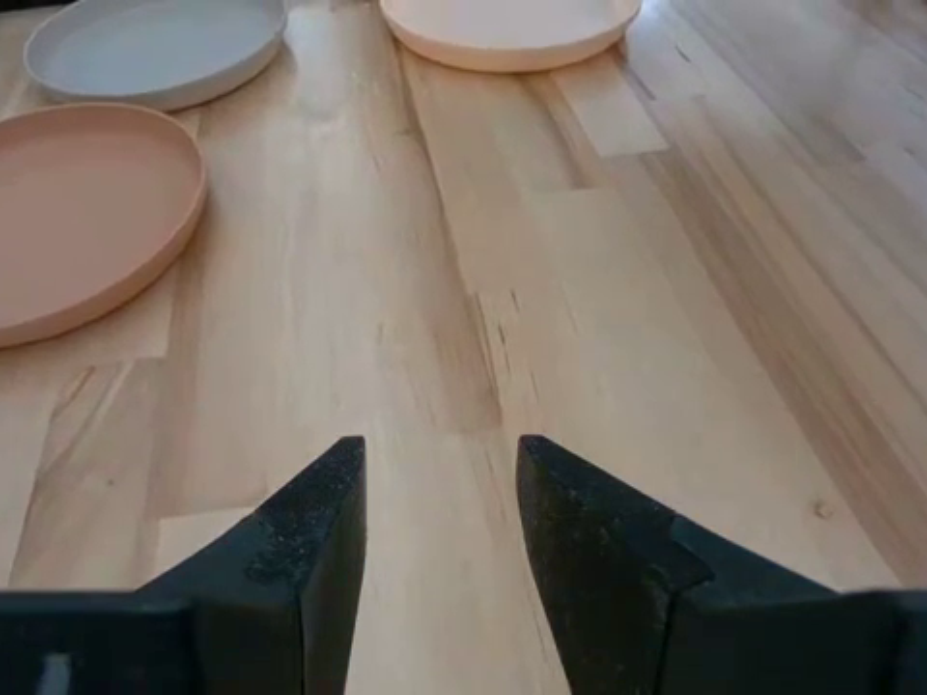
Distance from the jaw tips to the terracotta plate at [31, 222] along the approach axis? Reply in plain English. Depth-wise, along the approach, the terracotta plate at [31, 222] lies in front of the fingers by 24.5 centimetres.
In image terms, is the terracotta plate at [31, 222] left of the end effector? yes
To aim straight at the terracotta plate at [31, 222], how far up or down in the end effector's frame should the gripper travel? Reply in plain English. In the wrist camera image, the vertical offset of the terracotta plate at [31, 222] from the gripper's pointing line is 0.2 centimetres up.
